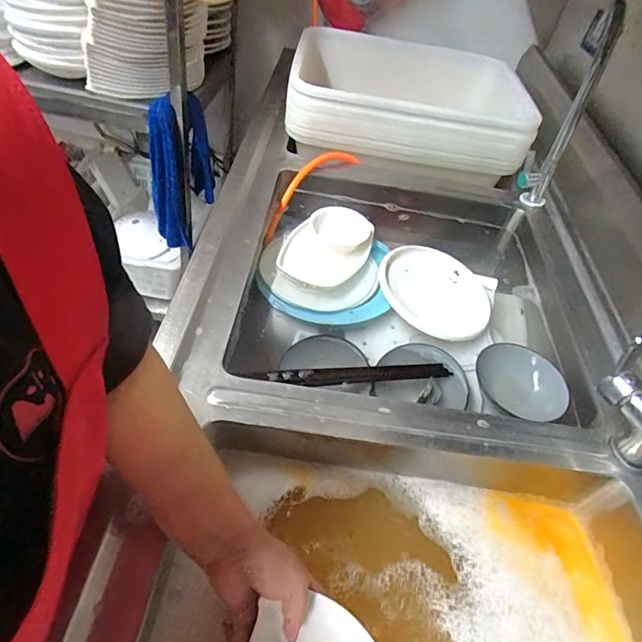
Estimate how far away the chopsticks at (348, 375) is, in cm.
64.2
